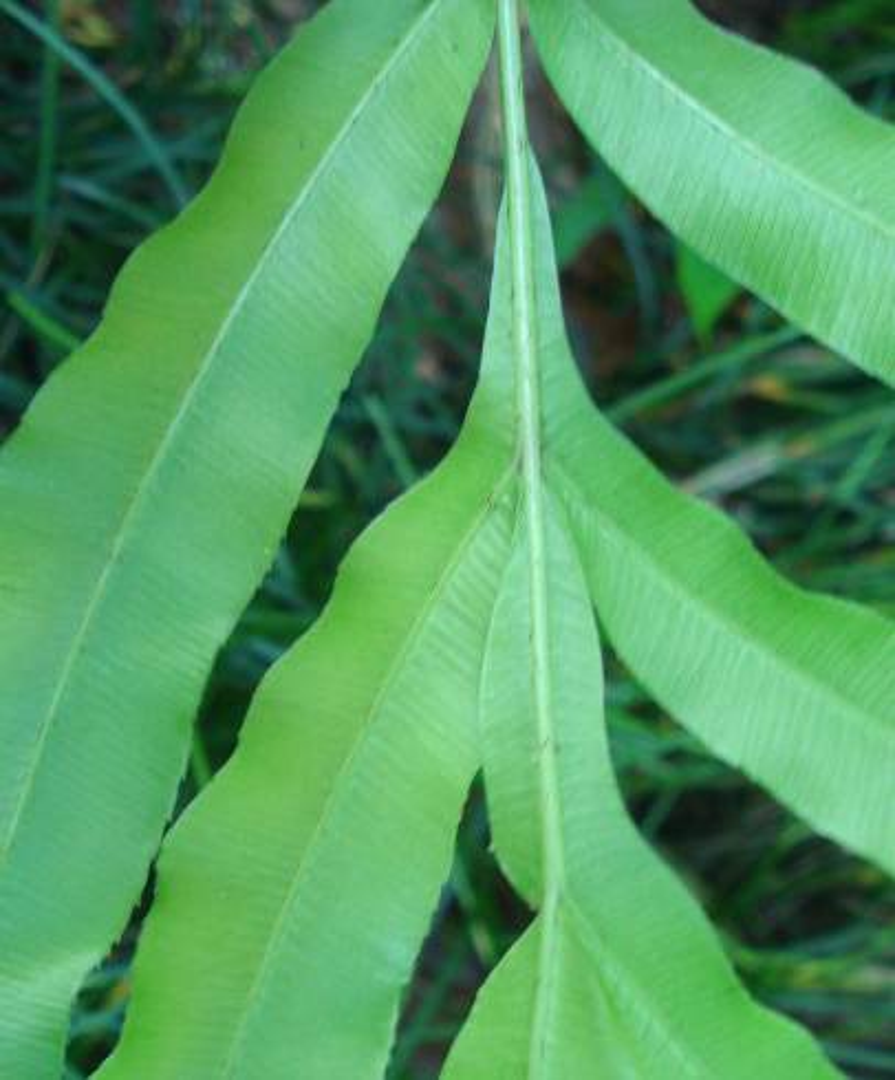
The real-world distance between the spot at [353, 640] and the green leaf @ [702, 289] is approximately 4.9 in.
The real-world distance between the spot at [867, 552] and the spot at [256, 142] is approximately 7.8 in.
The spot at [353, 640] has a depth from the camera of 11.5 in.
